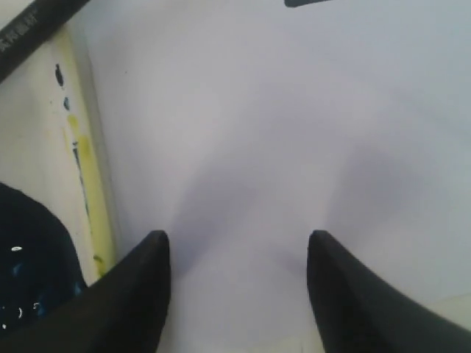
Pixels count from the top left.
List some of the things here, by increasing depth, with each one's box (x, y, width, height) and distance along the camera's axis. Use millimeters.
black plastic part: [0, 0, 90, 83], 120 mm
dark blue round object: [0, 183, 87, 155], 124 mm
white paper sheet: [85, 0, 386, 352], 139 mm

